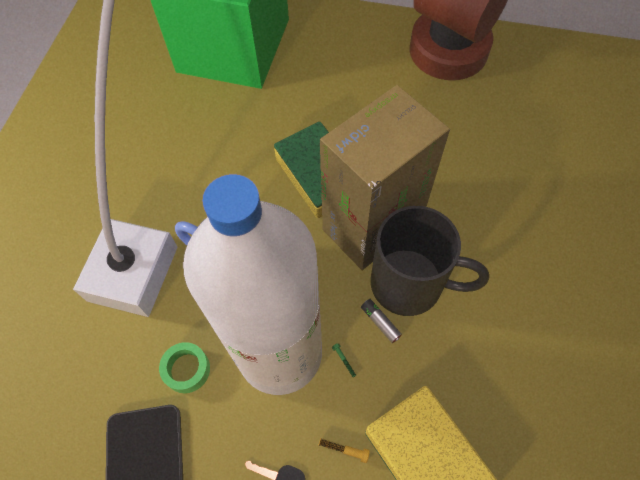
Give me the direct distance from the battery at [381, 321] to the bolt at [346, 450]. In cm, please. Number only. 13.0
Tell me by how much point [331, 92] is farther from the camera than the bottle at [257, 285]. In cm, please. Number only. 39.6
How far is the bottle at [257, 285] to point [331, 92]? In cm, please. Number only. 45.6
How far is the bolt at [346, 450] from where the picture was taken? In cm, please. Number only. 52.3
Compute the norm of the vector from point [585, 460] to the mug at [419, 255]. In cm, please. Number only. 25.4
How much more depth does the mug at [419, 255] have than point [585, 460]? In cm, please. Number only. 9.3
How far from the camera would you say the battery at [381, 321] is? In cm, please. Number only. 57.4
